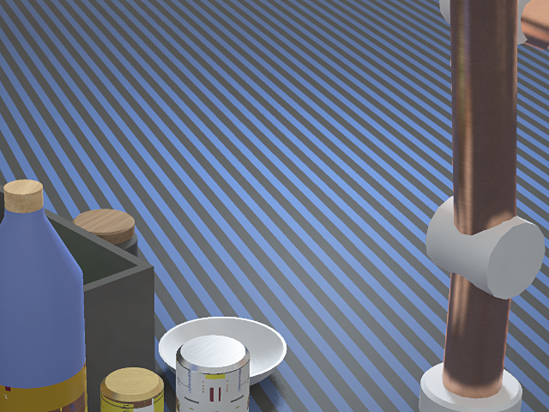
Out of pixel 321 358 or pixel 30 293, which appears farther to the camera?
pixel 321 358

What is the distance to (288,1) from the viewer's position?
2800mm

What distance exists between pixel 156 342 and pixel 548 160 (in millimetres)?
776

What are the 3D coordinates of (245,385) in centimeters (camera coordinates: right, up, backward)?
(-2.6, -16.0, -123.1)

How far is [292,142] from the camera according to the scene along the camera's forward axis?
2063 millimetres

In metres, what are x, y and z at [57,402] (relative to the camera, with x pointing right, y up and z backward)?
(-0.175, -0.159, -1.118)

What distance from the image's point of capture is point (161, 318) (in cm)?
154.2

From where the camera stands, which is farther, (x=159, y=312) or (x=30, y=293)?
(x=159, y=312)

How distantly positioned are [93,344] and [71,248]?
13.6cm

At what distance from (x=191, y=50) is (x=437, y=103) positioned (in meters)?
0.488

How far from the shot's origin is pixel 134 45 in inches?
98.03

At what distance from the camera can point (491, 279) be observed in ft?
4.134

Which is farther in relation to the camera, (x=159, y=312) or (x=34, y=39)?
(x=34, y=39)

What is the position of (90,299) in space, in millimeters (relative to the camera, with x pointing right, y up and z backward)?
(-165, -83, -1235)

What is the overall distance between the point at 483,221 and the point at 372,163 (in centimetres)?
73.8

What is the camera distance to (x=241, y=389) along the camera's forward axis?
4.019ft

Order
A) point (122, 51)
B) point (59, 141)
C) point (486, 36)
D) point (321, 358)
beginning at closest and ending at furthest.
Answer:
1. point (486, 36)
2. point (321, 358)
3. point (59, 141)
4. point (122, 51)

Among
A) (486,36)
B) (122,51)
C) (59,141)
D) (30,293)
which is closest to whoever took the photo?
(30,293)

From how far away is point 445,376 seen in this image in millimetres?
1350

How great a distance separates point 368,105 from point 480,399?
3.143 feet

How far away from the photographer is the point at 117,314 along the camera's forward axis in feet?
4.148

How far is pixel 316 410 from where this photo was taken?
4.509 ft

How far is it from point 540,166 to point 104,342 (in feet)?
3.057
